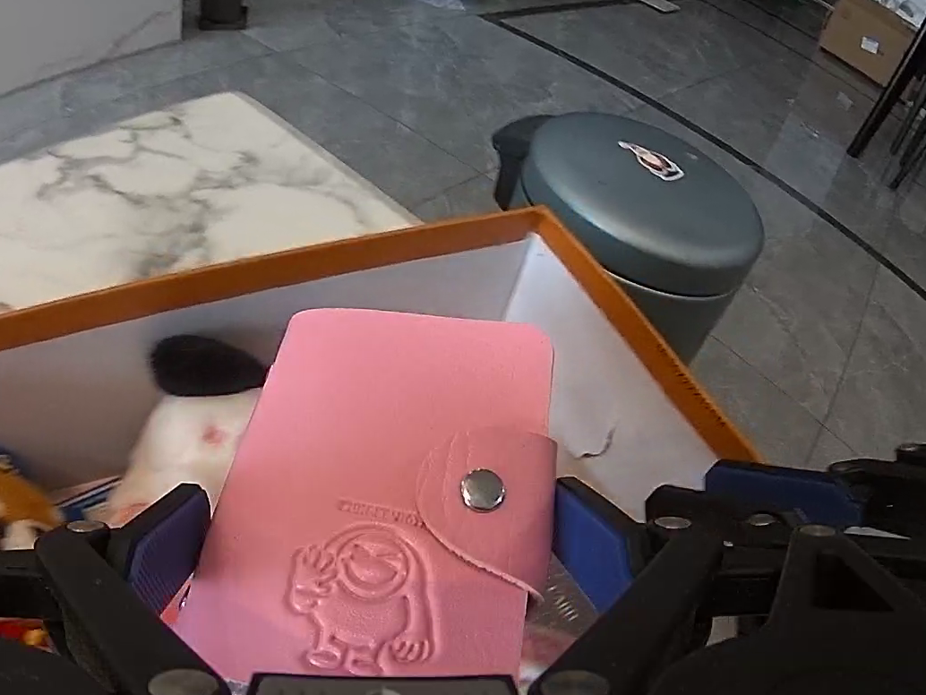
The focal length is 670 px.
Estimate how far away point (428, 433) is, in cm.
14.4
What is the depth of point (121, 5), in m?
1.349
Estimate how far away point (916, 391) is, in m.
1.066
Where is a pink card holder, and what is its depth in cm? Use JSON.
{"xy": [378, 468], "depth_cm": 13.9}
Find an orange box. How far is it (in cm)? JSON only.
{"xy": [164, 294], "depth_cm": 22.1}
